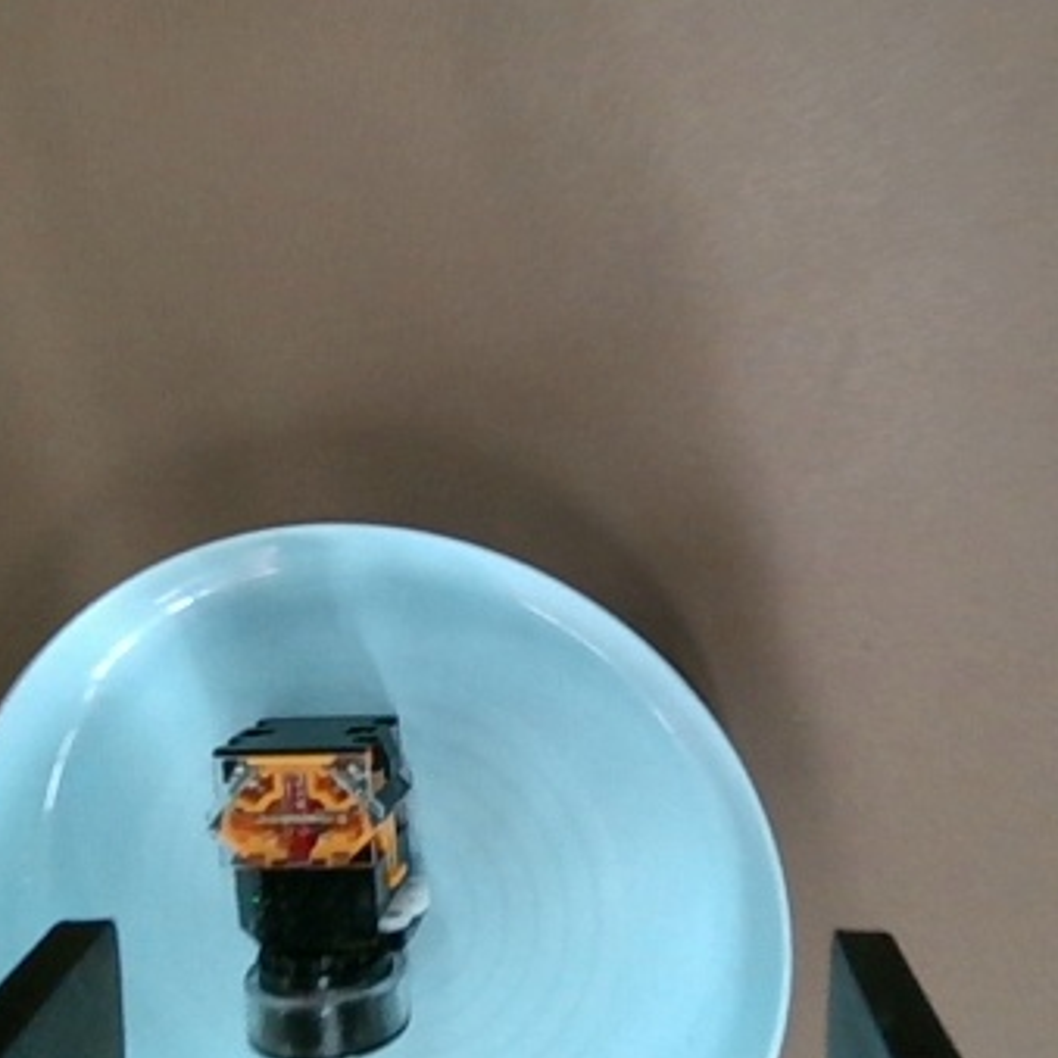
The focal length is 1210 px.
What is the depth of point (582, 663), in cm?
25.6
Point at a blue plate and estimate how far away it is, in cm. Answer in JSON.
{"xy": [591, 1018], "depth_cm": 27.3}
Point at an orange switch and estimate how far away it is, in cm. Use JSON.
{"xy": [313, 872], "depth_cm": 24.1}
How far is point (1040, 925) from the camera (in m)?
0.266
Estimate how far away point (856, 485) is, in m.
0.255
